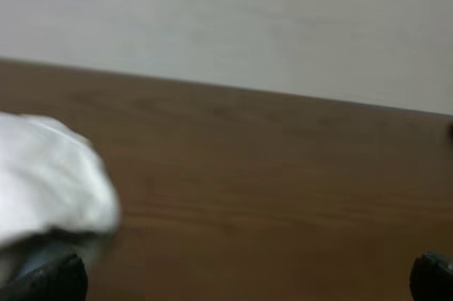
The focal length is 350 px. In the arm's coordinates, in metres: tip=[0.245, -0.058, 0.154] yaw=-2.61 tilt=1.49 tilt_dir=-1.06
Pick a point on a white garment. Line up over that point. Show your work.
White garment: at (6, 178)
Where the gripper would land: below the picture
Error right in the picture ≈ -0.119 m
Error up in the picture ≈ 0.089 m
Picture right, in the arm's axes = (cos(yaw), sin(yaw)) = (cos(-2.61), sin(-2.61)) = (-0.862, -0.507)
Picture up, in the arm's axes = (-sin(yaw), cos(yaw)) = (0.507, -0.862)
Move = error right · picture right + error up · picture up = -0.119 · (-0.862, -0.507) + 0.089 · (0.507, -0.862) = (0.148, -0.016) m
Target = tip + move = (0.245, -0.058) + (0.148, -0.016) = (0.393, -0.074) m
Distance to move = √(0.148² + (-0.016)²) = 0.149 m
Already lined up (within 0.02 m)? 0.149 ≥ 0.02, so no
